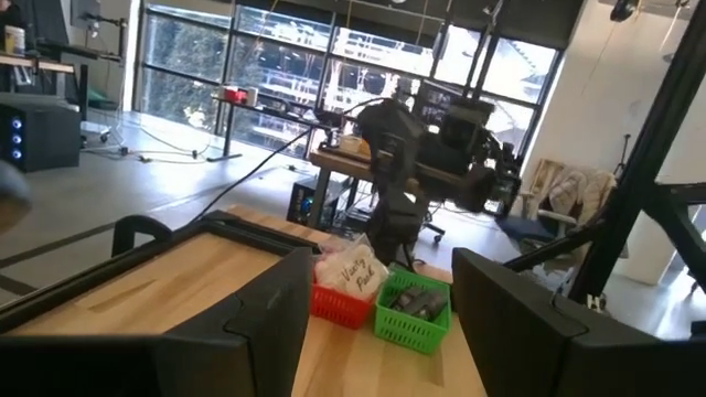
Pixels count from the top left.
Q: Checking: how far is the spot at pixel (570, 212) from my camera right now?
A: 2.66 m
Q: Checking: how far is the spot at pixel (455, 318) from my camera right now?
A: 0.65 m
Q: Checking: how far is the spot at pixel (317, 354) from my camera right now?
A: 0.47 m
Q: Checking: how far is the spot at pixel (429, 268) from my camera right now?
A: 0.84 m
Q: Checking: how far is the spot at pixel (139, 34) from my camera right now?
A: 4.93 m
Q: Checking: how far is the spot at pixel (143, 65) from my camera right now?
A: 5.02 m
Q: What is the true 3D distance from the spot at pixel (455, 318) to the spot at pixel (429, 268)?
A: 0.20 m
